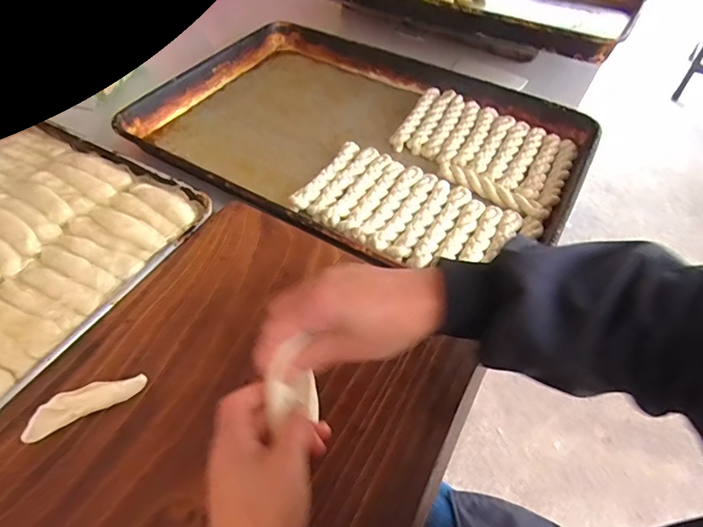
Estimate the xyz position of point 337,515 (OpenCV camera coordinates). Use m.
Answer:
(-0.011, 0.186, 0.340)

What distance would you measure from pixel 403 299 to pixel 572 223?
163.9cm

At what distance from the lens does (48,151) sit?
0.634m

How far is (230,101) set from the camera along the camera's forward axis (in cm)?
77.2

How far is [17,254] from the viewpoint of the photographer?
0.500 m

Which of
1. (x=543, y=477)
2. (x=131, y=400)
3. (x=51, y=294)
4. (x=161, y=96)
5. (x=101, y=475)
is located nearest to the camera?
(x=101, y=475)

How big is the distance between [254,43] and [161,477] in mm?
738

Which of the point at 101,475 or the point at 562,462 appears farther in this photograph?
the point at 562,462

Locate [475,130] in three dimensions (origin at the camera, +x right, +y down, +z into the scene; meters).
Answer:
(0.189, -0.203, 0.701)

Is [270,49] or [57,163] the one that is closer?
[57,163]

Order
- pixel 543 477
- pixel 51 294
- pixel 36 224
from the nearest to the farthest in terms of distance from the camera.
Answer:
1. pixel 51 294
2. pixel 36 224
3. pixel 543 477

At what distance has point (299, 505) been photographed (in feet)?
0.883

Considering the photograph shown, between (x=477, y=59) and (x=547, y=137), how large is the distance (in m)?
0.269

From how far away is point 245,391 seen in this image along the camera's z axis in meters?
0.336

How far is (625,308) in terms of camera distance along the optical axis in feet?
0.946

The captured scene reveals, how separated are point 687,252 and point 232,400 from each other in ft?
5.842

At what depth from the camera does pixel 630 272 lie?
30.0 cm

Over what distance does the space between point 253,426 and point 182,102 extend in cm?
59.2

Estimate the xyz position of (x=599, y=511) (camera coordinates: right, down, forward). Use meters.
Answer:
(0.588, 0.588, 1.088)

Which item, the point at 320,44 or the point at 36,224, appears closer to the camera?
the point at 36,224

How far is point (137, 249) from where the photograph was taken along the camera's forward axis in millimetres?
502

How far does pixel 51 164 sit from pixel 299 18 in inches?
28.70

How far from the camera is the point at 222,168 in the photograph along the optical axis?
2.164 feet
